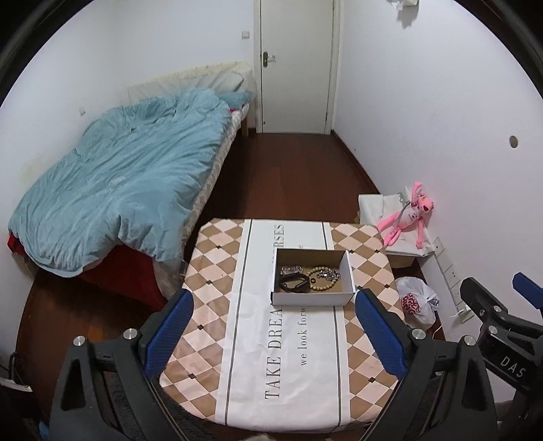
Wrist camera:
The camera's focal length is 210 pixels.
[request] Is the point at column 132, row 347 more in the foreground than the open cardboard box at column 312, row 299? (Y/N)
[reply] Y.
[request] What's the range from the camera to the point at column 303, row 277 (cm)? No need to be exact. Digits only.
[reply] 50
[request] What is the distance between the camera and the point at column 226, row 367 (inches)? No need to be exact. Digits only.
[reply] 14
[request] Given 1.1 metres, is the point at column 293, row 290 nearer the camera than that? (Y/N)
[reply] Y.
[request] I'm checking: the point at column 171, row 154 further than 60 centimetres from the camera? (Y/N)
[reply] Y.
